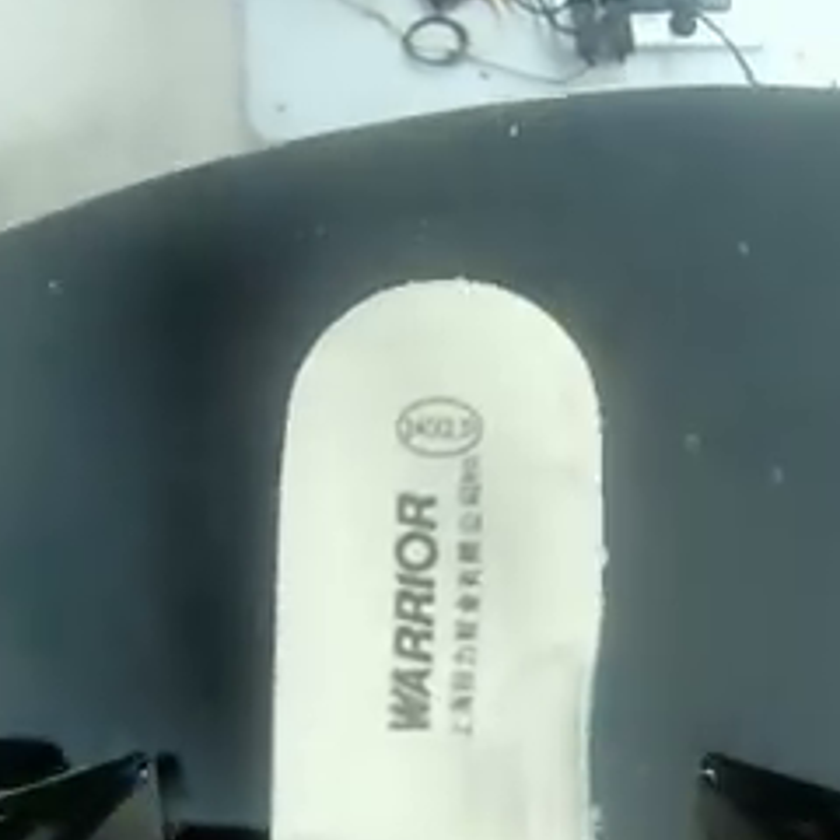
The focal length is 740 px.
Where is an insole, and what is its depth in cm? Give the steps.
Location: (442, 446)
Opposite edges: (276, 721), (587, 717)
Size in pixels = √((587 - 276)² + (721 - 717)²) = 311 px
Physical size ≈ 6.7 cm
Distance from the camera = focal length × physical size / size in pixels = 740 × 6.7 / 311 = 15.9 cm
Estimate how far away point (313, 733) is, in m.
0.155
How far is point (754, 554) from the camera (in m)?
0.277
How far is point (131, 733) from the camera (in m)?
0.376
